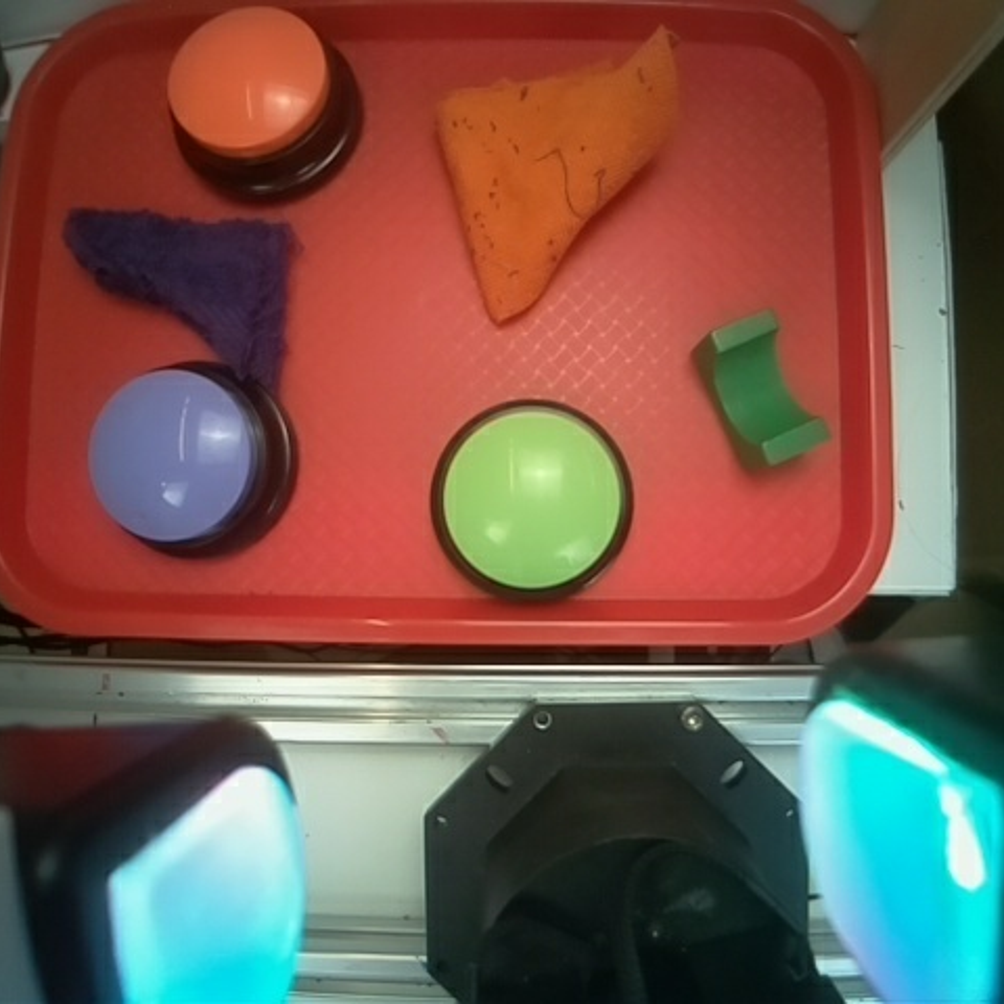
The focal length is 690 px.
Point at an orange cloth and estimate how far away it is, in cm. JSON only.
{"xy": [542, 162], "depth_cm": 28.3}
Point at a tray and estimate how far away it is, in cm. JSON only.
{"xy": [797, 595], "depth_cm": 30.0}
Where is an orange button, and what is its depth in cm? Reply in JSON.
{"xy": [258, 88], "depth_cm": 27.8}
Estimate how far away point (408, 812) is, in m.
0.288
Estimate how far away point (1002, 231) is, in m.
0.309
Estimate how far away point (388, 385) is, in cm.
30.2
